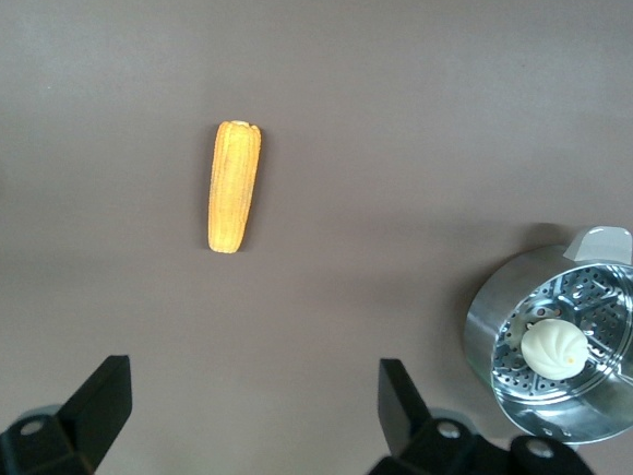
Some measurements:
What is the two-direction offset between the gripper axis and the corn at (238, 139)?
3.9 centimeters to the left; 10.7 centimeters up
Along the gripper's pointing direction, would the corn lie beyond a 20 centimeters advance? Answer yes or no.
yes
